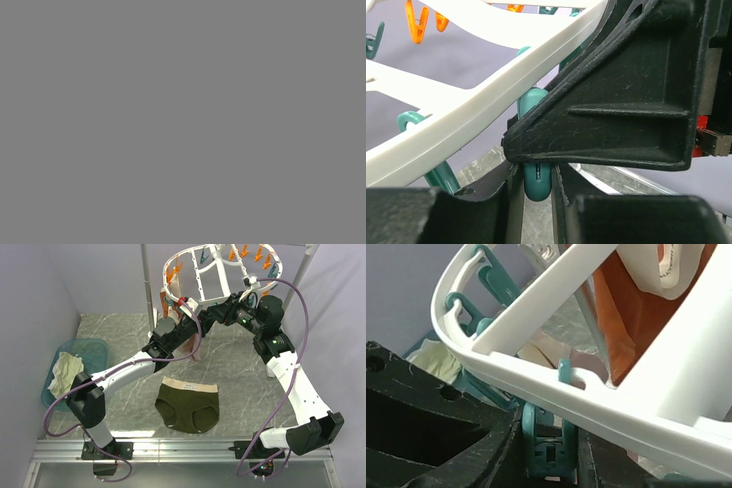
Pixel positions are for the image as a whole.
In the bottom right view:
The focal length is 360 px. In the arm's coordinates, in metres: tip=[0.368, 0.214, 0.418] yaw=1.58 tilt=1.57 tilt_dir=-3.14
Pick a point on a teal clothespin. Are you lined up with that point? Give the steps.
Teal clothespin: pixel (553, 449)
Where the gripper would land, going straight down: (551, 416)
Offset right in the image ≈ 0.005 m
Offset up in the image ≈ -0.020 m
Image right, in the arm's axes = (cos(yaw), sin(yaw)) = (cos(1.58), sin(1.58)) = (-0.009, 1.000)
Image up, in the arm's axes = (-sin(yaw), cos(yaw)) = (-1.000, -0.009)
Move = offset right · image right + offset up · image up = 0.005 · (-0.009, 1.000) + (-0.020) · (-1.000, -0.009) = (0.020, 0.005) m
Target = tip + move = (0.368, 0.214) + (0.020, 0.005) = (0.388, 0.219) m
Distance to move = √(0.020² + 0.005²) = 0.021 m
Lined up (within 0.02 m)? 0.021 ≥ 0.02, so no
